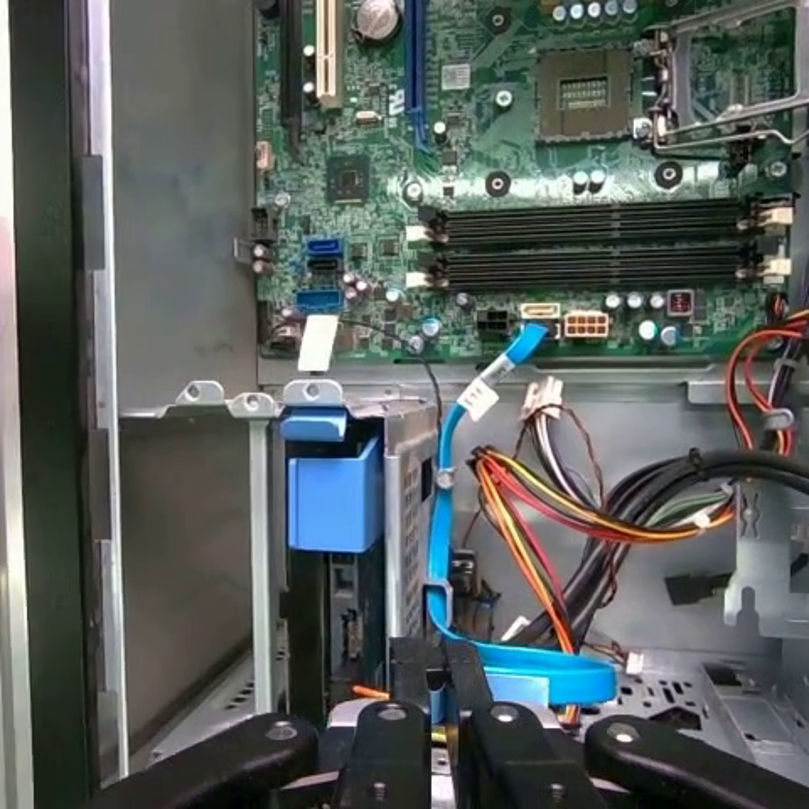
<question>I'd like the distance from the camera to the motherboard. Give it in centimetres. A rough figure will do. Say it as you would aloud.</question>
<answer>Thirty-one centimetres.</answer>
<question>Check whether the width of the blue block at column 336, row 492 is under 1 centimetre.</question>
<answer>No.</answer>
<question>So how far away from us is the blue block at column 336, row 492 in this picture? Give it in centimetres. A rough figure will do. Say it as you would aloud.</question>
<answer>Nineteen centimetres.</answer>
